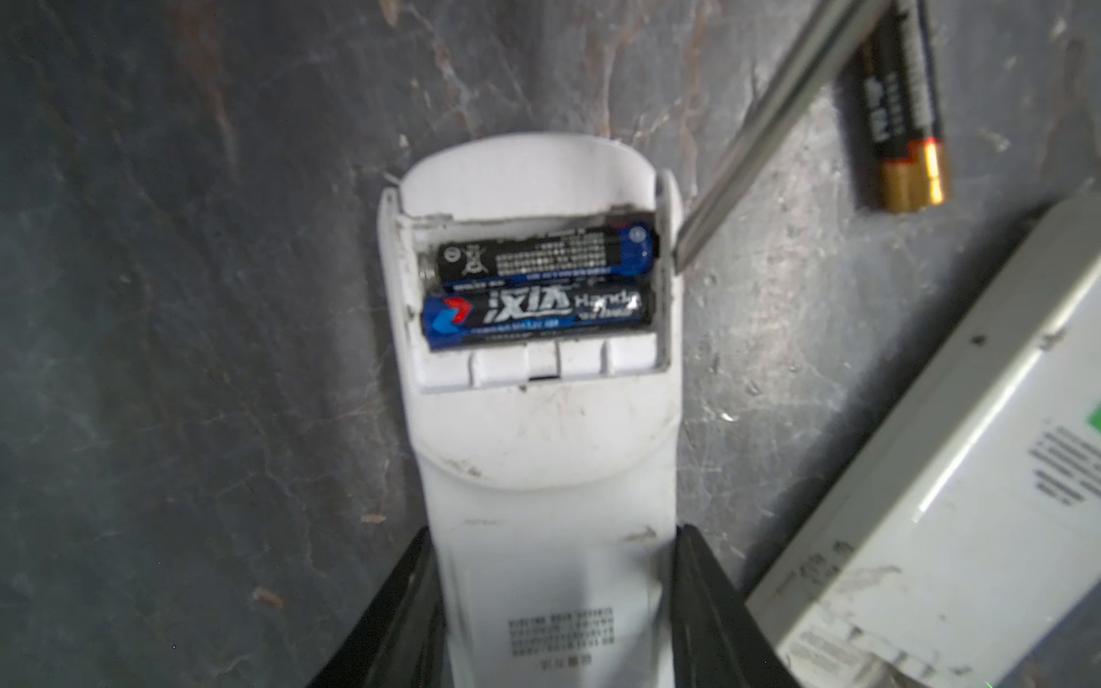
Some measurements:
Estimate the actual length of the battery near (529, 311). ~4cm
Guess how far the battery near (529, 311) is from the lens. ~7cm
